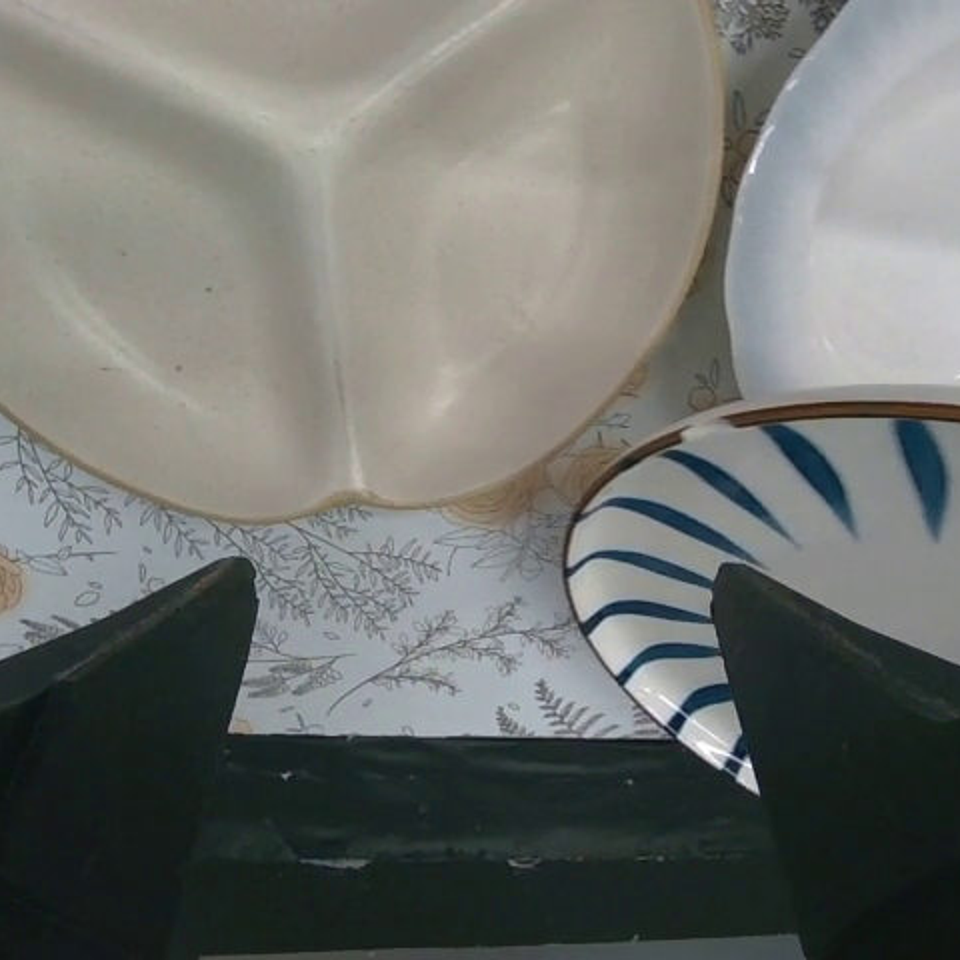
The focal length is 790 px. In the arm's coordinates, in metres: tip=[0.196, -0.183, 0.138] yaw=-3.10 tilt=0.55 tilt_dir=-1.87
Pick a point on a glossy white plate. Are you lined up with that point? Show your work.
Glossy white plate: pixel (939, 221)
Spot straight below the gripper: (425, 442)
Error right in the picture ~ 0.172 m
Error up in the picture ~ 0.062 m
Picture right, in the arm's axes = (cos(yaw), sin(yaw)) = (cos(-3.10), sin(-3.10)) = (-0.999, -0.042)
Picture up, in the arm's axes = (-sin(yaw), cos(yaw)) = (0.042, -0.999)
Move = error right * picture right + error up * picture up = 0.172 * (-0.999, -0.042) + 0.062 * (0.042, -0.999) = (-0.169, -0.069) m
Goal = tip + move = (0.196, -0.183) + (-0.169, -0.069) = (0.027, -0.252) m
Distance to move = sqrt((-0.169)**2 + (-0.069)**2) = 0.183 m
Lined up (within 0.02 m)? 0.183 >= 0.02, so no
